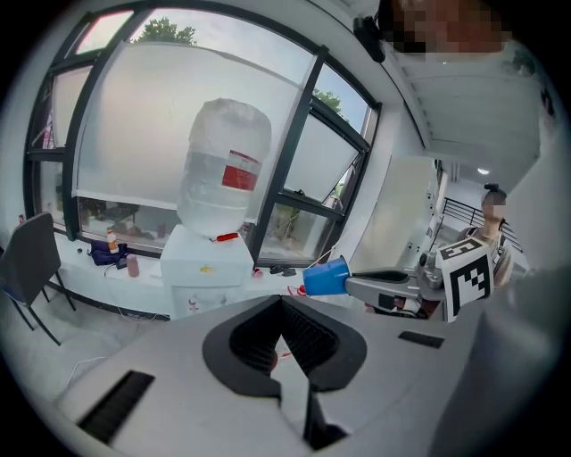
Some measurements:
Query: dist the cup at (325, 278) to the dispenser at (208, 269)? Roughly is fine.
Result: Around 34 centimeters.
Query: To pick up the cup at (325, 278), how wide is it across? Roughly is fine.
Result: The cup at (325, 278): about 5 centimeters.
